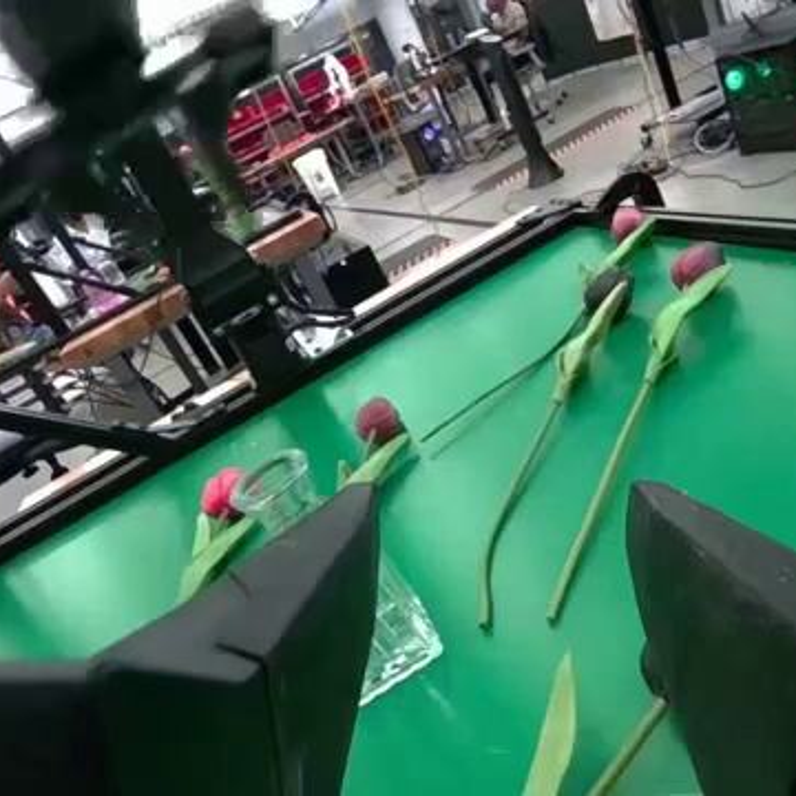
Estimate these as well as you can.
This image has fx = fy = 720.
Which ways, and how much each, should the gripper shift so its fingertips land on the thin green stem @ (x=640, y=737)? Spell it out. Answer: Two inches to the right, six inches down and four inches forward
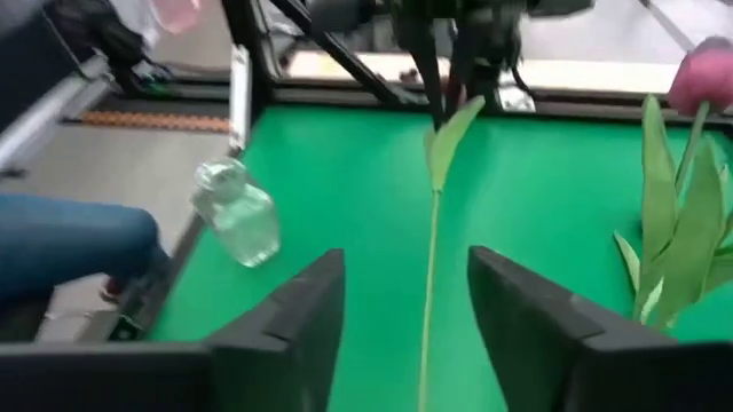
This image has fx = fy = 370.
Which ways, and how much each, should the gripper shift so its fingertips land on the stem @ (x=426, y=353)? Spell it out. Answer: Two inches to the right, eight inches down and seven inches forward
